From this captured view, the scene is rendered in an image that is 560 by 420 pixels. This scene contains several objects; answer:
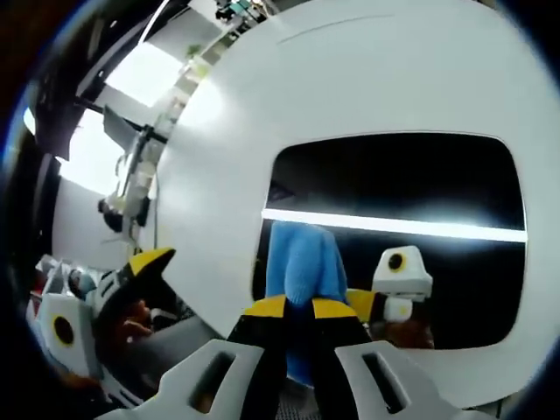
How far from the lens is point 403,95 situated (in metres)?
0.128

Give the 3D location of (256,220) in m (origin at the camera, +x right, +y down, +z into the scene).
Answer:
(-0.033, 0.006, 0.183)

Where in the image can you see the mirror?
(394, 184)

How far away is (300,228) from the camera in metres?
0.126

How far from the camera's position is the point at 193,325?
191 mm

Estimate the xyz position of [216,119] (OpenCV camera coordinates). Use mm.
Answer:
(-148, -190, 315)

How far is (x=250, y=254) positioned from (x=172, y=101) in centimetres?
503.8

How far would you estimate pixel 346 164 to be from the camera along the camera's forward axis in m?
0.142

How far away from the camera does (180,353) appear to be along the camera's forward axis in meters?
0.142

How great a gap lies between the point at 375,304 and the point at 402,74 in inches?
8.94

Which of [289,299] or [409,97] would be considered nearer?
[289,299]

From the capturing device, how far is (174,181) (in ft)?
1.158

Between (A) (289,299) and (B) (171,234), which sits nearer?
(A) (289,299)

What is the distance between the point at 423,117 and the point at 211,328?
0.334 metres

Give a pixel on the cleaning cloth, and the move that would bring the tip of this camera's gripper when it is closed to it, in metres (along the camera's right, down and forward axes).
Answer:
(302, 262), offset (-0.004, -0.024, -0.013)

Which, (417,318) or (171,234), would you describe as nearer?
(417,318)

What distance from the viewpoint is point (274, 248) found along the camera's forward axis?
0.129 metres

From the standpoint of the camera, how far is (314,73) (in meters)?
0.201

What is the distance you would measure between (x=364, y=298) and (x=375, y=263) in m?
0.026
